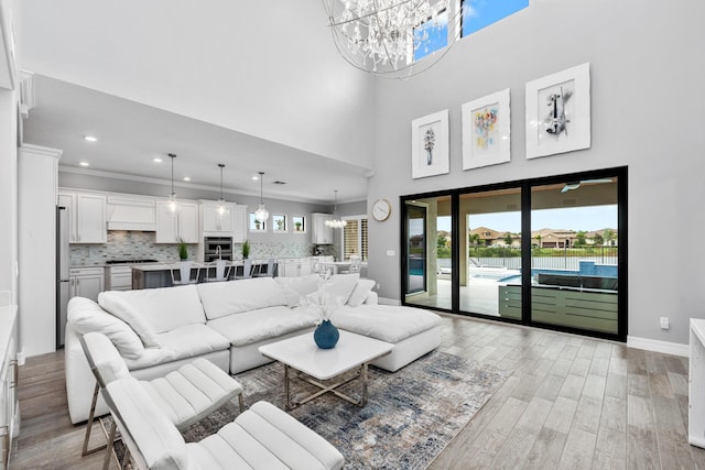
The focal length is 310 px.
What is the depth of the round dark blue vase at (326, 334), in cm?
256.8
